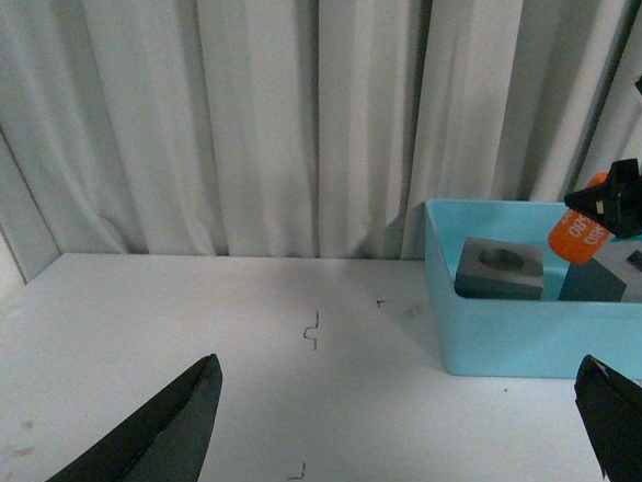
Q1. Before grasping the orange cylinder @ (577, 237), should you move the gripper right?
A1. yes

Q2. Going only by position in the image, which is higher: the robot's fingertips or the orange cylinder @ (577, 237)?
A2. the orange cylinder @ (577, 237)

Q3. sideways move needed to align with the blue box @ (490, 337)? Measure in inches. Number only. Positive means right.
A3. +5.0

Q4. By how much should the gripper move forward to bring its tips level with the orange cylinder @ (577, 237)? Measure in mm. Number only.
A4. 284

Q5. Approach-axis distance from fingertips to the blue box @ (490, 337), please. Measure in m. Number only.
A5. 0.253

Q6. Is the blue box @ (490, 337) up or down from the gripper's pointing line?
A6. down

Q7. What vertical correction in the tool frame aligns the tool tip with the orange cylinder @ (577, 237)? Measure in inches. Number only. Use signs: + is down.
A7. +4.2

